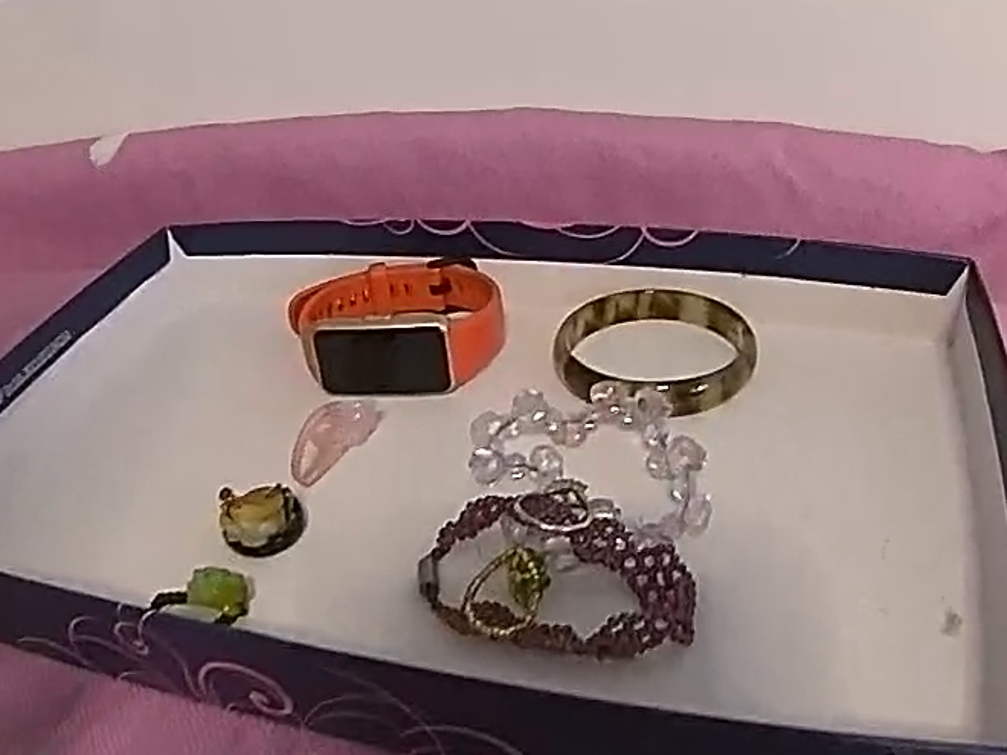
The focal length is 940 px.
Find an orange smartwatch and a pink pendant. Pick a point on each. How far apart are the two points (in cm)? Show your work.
Orange smartwatch: at (391, 327), depth ≈ 26.8 cm
Pink pendant: at (341, 423), depth ≈ 27.0 cm
Difference in the image plane ≈ 3.2 cm
Depth difference = 27.0 - 26.8 = 0.2 cm
Total distance = √(difference in the image plane² + depth difference²) = √(3.2² + 0.2²) = 3.2 cm
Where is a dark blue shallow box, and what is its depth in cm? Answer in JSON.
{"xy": [875, 552], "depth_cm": 21.0}
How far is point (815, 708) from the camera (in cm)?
18.0
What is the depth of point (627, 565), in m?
0.209
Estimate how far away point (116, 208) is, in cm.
43.7
